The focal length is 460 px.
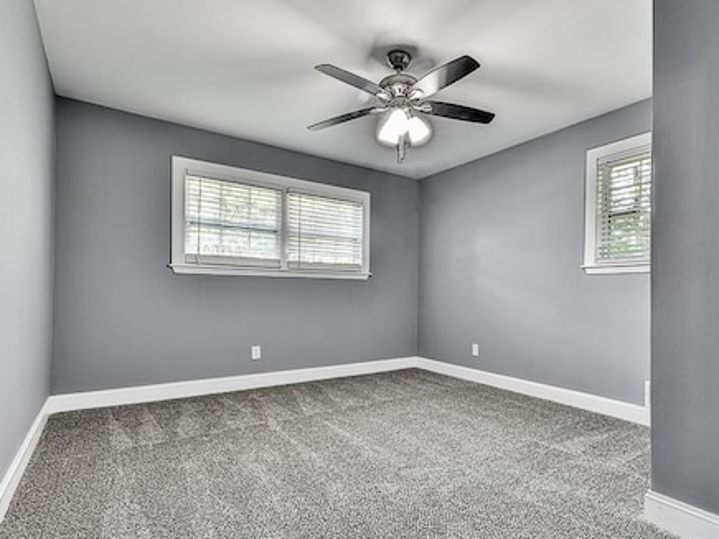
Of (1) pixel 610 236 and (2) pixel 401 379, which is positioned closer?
(1) pixel 610 236

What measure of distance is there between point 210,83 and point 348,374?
3019 millimetres

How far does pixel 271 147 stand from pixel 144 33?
1.89m

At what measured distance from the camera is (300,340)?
4.69 m

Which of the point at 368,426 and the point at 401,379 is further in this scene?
the point at 401,379

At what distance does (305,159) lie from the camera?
4.78 m

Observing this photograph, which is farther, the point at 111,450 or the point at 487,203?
the point at 487,203

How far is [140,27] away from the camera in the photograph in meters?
2.69

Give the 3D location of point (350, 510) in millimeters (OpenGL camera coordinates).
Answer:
(-26, -1031, -1954)

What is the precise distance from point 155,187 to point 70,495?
8.41ft

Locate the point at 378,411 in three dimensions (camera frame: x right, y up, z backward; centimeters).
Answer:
(17, -110, -351)

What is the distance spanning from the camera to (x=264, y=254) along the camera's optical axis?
451 cm

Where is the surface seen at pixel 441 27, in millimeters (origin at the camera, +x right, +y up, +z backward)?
(451, 1295, -2430)

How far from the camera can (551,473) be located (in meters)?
2.24

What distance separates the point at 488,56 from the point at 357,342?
322 centimetres

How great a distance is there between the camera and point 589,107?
3326mm

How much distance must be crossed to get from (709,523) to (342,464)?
66.4 inches

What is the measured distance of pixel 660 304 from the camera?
1713 mm

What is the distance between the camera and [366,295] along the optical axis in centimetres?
512

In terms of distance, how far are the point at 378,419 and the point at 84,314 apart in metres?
2.41

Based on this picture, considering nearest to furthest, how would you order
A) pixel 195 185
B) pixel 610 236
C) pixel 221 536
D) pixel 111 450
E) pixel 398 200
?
1. pixel 221 536
2. pixel 111 450
3. pixel 610 236
4. pixel 195 185
5. pixel 398 200

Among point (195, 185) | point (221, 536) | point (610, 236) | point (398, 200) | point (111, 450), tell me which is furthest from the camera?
point (398, 200)

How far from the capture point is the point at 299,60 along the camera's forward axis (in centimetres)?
290
